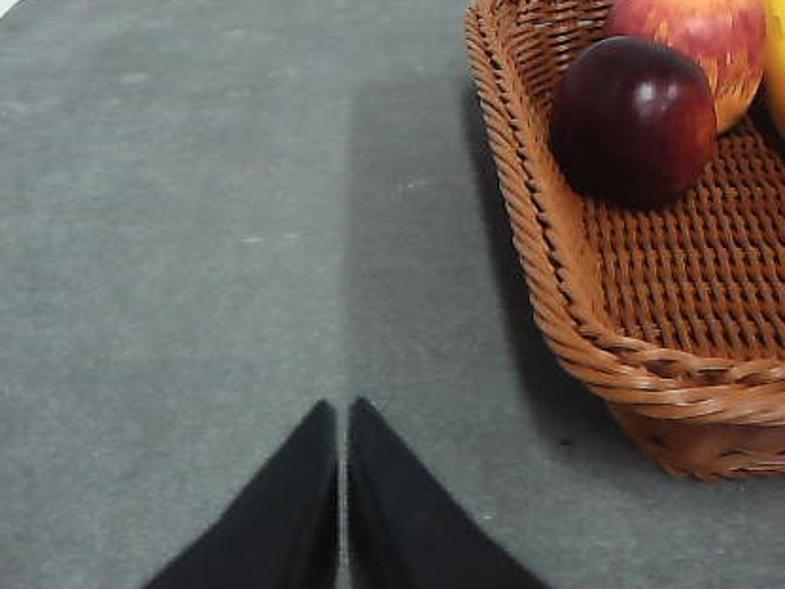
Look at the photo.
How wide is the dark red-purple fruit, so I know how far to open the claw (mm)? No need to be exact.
~62 millimetres
